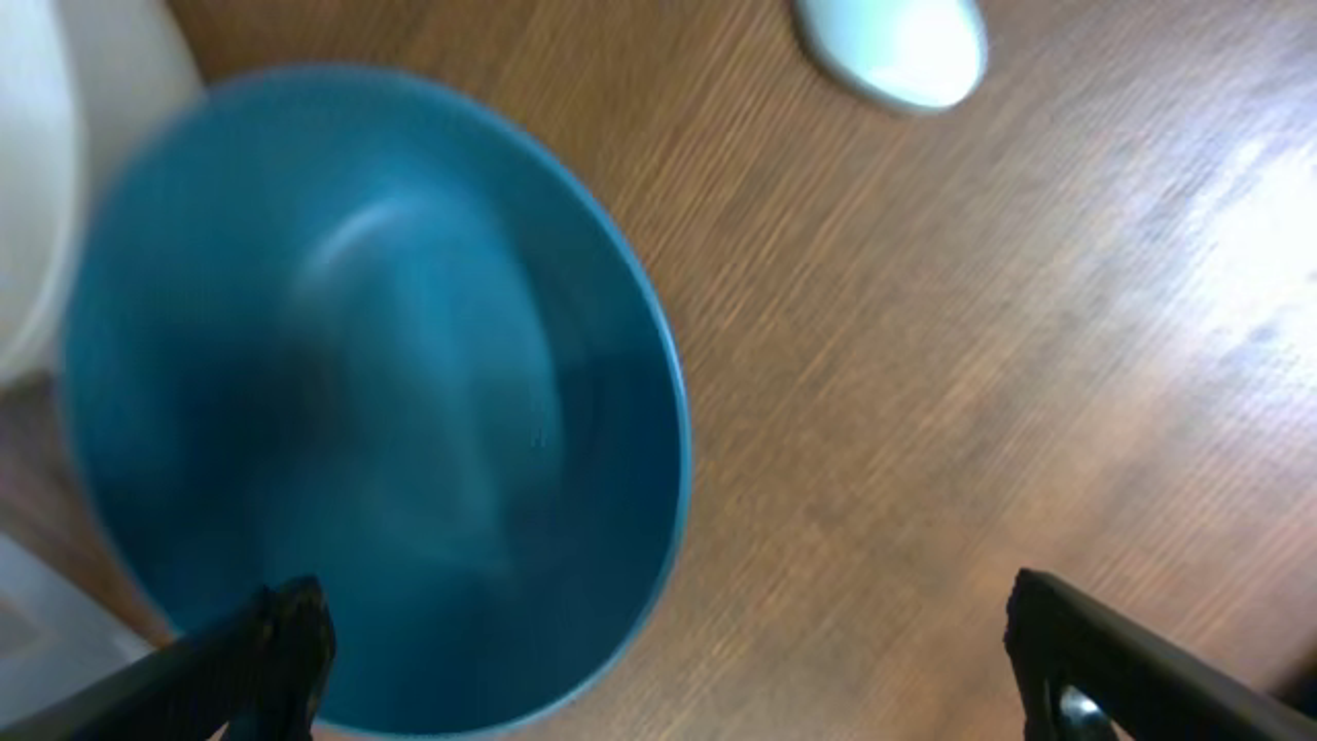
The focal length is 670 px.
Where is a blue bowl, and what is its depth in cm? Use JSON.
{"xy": [377, 398], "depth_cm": 22.5}
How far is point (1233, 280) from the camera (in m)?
0.17
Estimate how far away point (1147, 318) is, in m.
0.18
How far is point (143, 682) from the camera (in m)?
0.07
